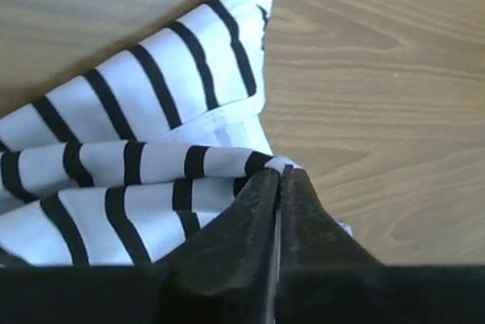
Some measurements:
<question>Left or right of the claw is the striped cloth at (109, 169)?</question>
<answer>left</answer>
